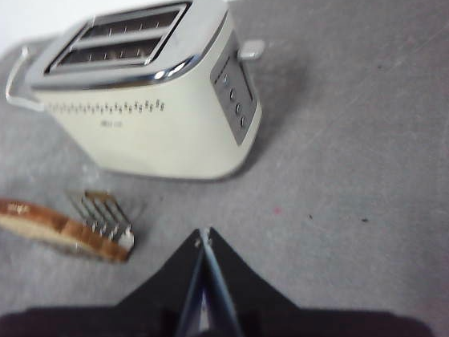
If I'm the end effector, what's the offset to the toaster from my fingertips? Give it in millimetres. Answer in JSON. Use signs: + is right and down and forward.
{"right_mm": -54, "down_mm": -19, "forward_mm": 248}

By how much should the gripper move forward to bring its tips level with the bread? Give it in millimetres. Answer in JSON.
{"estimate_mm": 201}

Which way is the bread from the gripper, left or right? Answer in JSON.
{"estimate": "left"}

